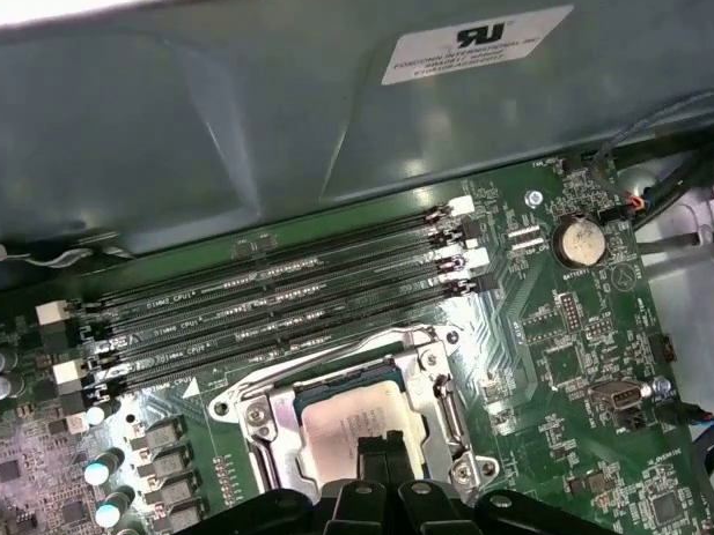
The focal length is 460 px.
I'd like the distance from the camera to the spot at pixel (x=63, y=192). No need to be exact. 4 in
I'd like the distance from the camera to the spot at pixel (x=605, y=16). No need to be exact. 3 in
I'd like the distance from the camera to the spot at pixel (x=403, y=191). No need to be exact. 7 in
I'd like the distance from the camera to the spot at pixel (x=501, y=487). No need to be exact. 7 in
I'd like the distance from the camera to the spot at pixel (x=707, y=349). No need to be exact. 9 in
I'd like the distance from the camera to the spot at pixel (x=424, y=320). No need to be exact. 7 in
